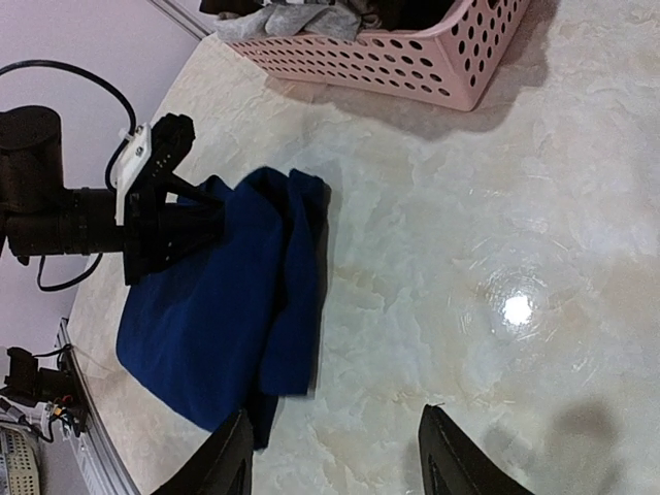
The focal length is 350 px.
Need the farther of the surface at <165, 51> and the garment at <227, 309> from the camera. The surface at <165, 51>.
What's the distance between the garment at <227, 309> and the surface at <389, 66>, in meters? About 0.206m.
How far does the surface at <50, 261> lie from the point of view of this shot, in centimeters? About 58.0cm.
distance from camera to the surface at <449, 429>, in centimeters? About 7.6cm.
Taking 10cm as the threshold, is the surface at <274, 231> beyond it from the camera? Yes.
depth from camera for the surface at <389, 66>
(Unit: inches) About 8.7in.
